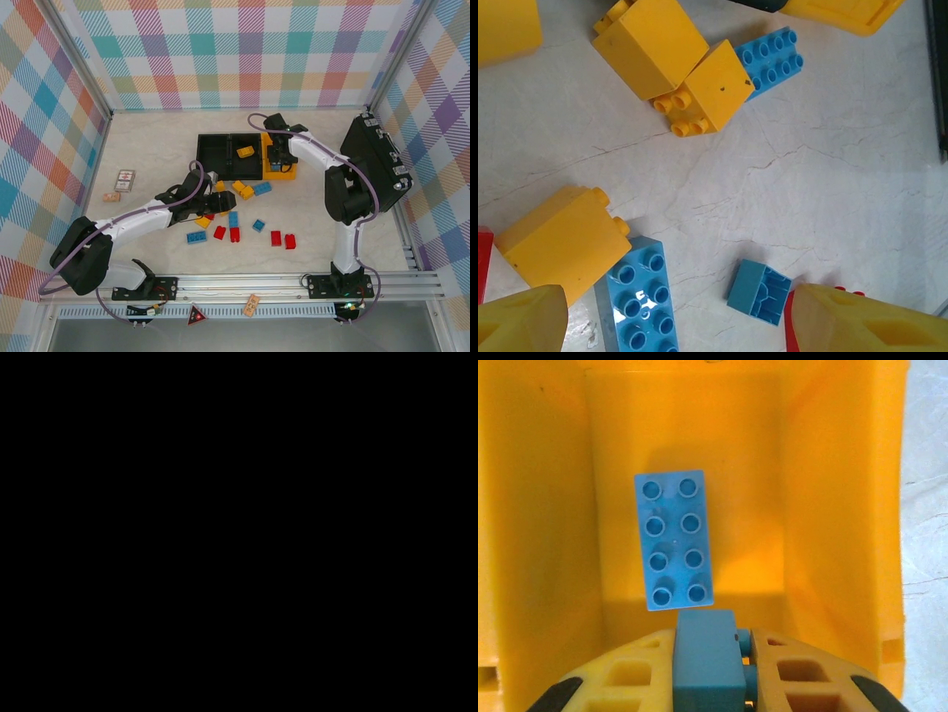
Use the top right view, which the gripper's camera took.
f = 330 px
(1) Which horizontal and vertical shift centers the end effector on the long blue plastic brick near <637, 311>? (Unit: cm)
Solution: left by 1.8 and down by 4.8
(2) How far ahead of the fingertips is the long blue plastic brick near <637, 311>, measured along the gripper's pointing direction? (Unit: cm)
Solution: 4.0
